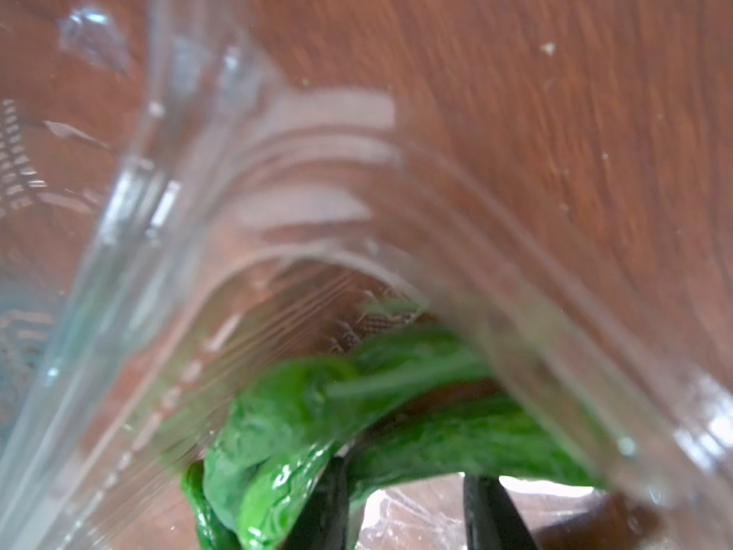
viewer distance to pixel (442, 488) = 10.7 cm
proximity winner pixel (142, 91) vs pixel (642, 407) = pixel (642, 407)
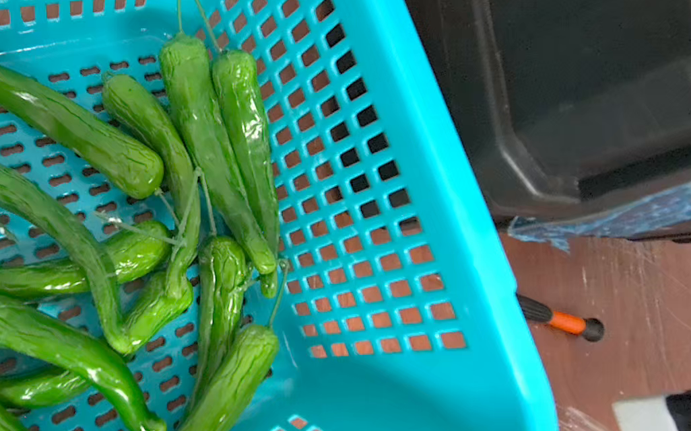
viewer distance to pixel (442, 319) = 18.3 cm
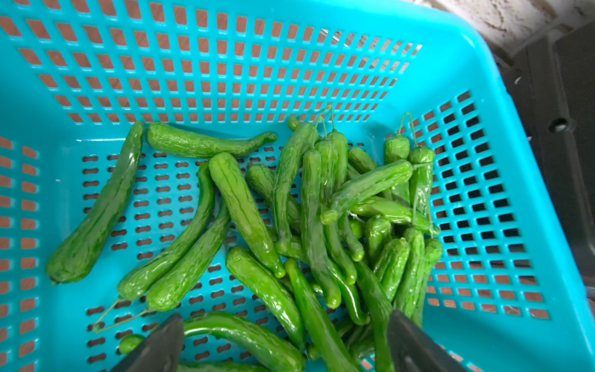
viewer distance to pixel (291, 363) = 14.2 cm
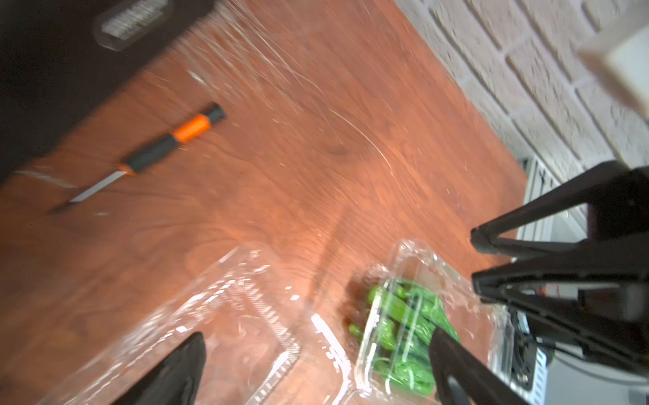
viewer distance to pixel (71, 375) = 15.5 cm
